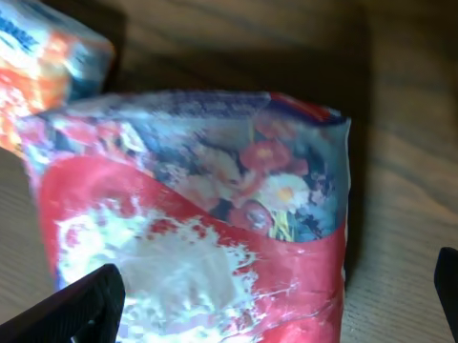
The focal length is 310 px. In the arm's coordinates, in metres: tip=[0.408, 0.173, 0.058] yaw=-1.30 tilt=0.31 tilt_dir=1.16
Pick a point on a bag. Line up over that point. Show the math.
Bag: pixel (191, 181)
Going straight down, the gripper lands at: (278, 262)
Error right in the picture ≈ -0.030 m
Error up in the picture ≈ 0.028 m
Picture right, in the arm's axes = (cos(yaw), sin(yaw)) = (cos(-1.30), sin(-1.30)) = (0.267, -0.964)
Picture up, in the arm's axes = (-sin(yaw), cos(yaw)) = (0.964, 0.267)
Move = error right × picture right + error up × picture up = -0.030 × (0.267, -0.964) + 0.028 × (0.964, 0.267) = (0.019, 0.036) m
Goal = tip + move = (0.408, 0.173) + (0.019, 0.036) = (0.427, 0.209) m
Length of the move = √(0.019² + 0.036²) = 0.041 m
Lined up to begin with (within 0.02 m)? 0.041 ≥ 0.02, so no
